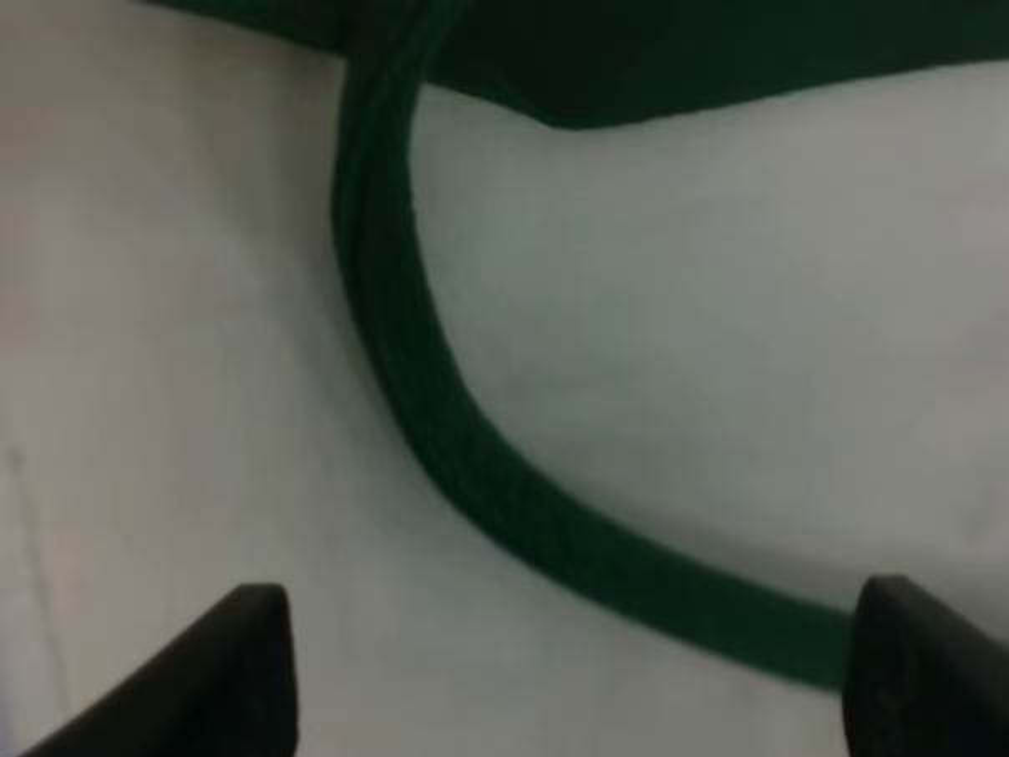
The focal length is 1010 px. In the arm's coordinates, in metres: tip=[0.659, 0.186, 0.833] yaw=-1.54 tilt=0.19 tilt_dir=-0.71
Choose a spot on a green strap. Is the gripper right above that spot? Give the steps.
Green strap: at (570, 62)
Going straight down, the gripper lands at: (502, 444)
Error right in the image ≈ 0.013 m
Error up in the image ≈ 0.074 m
Image right, in the arm's axes = (cos(yaw), sin(yaw)) = (cos(-1.54), sin(-1.54)) = (0.031, -1.000)
Image up, in the arm's axes = (-sin(yaw), cos(yaw)) = (1.000, 0.031)
Move = error right * image right + error up * image up = 0.013 * (0.031, -1.000) + 0.074 * (1.000, 0.031) = (0.074, -0.011) m
New position = tip + move = (0.659, 0.186) + (0.074, -0.011) = (0.733, 0.175) m
Length of the move = sqrt(0.074^2 + (-0.011)^2) = 0.075 m
Lined up (within 0.02 m)? 0.075 >= 0.02, so no
